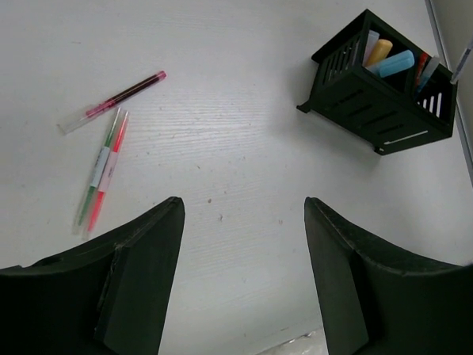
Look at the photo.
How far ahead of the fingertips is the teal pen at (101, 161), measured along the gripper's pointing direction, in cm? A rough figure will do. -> approx. 15 cm
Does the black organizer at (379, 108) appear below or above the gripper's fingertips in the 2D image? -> above
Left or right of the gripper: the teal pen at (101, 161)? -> left
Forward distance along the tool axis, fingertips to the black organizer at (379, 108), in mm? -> approx. 252 mm
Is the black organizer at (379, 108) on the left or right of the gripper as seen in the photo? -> right
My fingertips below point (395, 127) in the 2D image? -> yes
